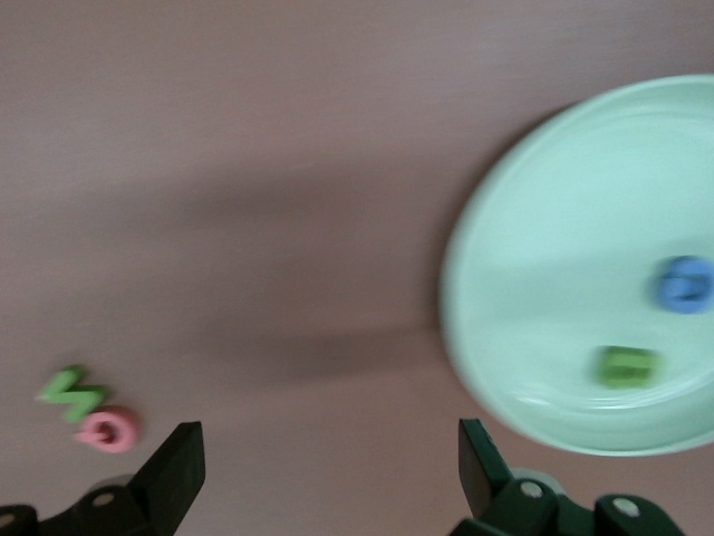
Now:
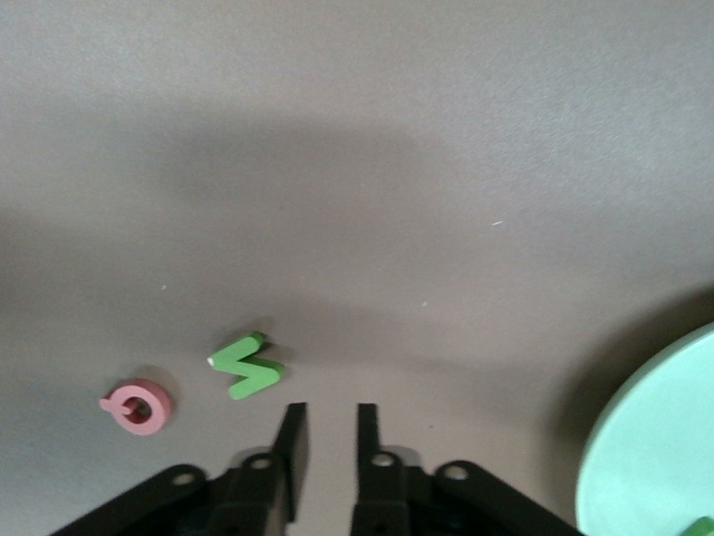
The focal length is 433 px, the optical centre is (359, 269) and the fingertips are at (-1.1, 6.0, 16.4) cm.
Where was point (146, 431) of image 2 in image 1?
[122, 448]
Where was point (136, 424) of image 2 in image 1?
[113, 445]
